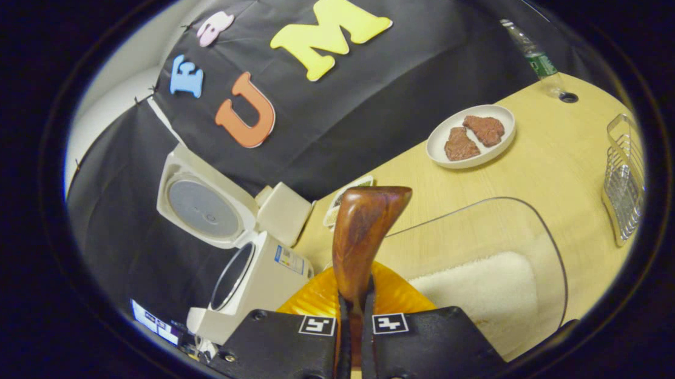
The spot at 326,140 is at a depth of 0.66 m.
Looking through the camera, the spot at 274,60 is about 0.53 m away.
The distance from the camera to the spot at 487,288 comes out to 0.13 m.
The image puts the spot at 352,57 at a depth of 0.46 m.
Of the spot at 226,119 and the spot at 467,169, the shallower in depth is the spot at 467,169.
